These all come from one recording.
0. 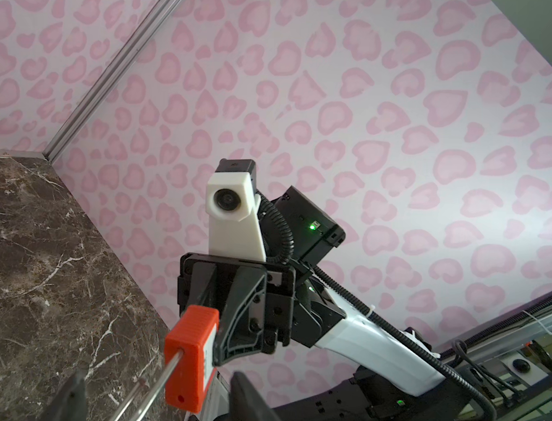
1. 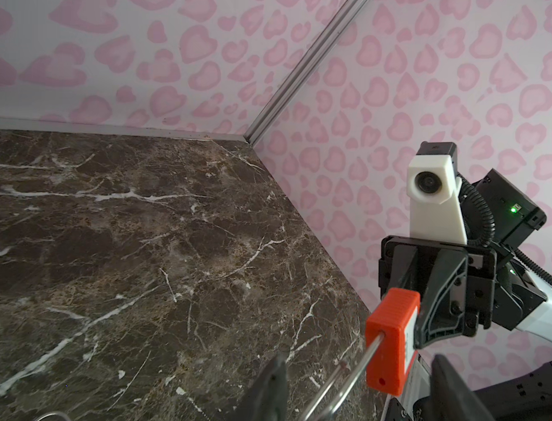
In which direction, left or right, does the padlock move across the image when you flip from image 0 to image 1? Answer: Right.
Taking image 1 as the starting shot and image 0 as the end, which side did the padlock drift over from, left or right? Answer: Right.
